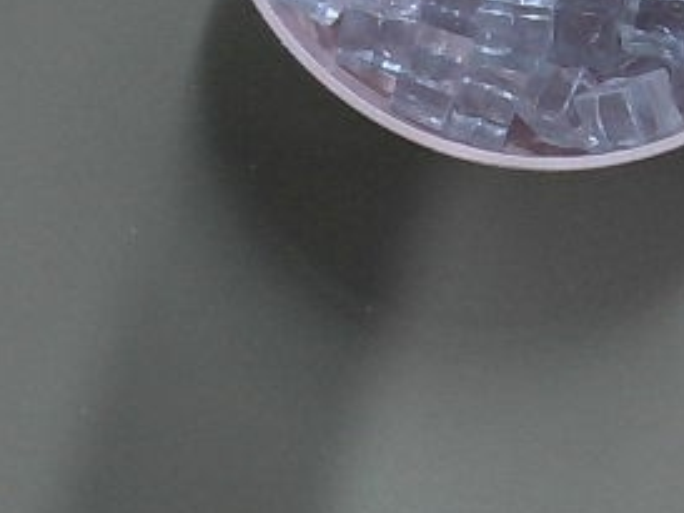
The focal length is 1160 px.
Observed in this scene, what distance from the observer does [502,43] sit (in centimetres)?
37.0

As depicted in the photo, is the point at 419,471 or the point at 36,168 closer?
the point at 419,471

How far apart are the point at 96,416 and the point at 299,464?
0.07 meters

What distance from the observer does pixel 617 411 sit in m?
0.41

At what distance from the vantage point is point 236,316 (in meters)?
0.42

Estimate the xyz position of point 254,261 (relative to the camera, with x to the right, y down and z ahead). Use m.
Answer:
(-0.031, 0.002, 0.425)

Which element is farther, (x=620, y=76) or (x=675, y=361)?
(x=675, y=361)

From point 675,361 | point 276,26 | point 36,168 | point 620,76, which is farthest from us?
point 36,168

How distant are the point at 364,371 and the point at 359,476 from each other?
38mm

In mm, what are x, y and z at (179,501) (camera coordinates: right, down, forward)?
(-58, 88, 417)

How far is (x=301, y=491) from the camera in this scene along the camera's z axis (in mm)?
413

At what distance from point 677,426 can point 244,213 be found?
0.17m

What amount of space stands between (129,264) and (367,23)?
12.6 cm

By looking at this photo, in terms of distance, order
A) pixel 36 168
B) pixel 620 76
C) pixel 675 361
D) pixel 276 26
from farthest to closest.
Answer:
pixel 36 168 → pixel 675 361 → pixel 620 76 → pixel 276 26

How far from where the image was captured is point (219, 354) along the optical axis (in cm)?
42.2

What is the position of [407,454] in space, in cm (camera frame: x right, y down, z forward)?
(2.3, 7.1, 41.1)

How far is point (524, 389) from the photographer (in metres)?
0.41

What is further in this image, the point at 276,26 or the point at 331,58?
the point at 331,58

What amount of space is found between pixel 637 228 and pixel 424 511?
12.8 cm

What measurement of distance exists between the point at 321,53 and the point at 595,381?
0.15 m

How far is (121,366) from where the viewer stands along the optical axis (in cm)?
42.5

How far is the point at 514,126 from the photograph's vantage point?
1.220 feet

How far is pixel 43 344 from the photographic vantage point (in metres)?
0.43
